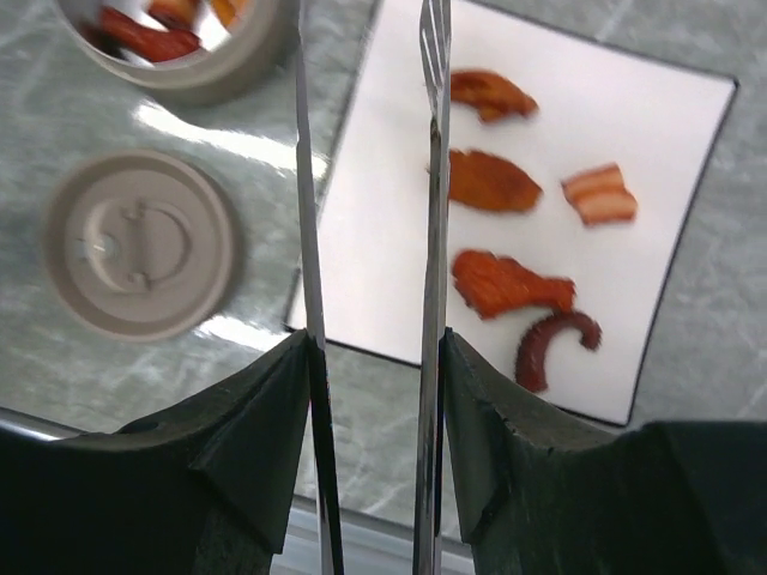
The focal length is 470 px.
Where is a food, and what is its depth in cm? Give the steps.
Location: (496, 286)
Opposite edges: (453, 276), (571, 309)
Apparent span = √((571 - 453)² + (309 - 276)²) = 123 px
Physical span ≈ 7.1 cm
Distance = focal length × physical span / apparent span = 470 × 7.1 / 123 = 27.1 cm
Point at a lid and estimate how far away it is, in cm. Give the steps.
Location: (139, 228)
Opposite edges: (43, 245), (234, 245)
Apparent span = 234 - 43 = 191 px
Physical span ≈ 11.2 cm
Distance = focal length × physical span / apparent span = 470 × 11.2 / 191 = 27.6 cm
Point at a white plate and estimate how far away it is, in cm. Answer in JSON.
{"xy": [642, 114], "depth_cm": 27.8}
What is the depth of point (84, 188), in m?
0.276
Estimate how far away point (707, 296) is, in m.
0.299
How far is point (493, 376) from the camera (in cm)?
10.5
